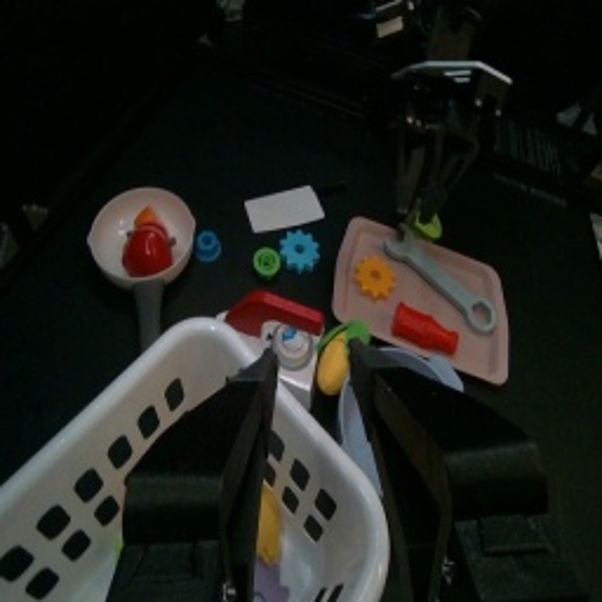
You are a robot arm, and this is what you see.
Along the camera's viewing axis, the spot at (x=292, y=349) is 0.378 meters out.
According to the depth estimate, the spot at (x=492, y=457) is 0.072 meters from the camera.
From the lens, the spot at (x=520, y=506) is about 0.071 meters away.
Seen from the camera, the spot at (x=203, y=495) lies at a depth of 0.070 meters.
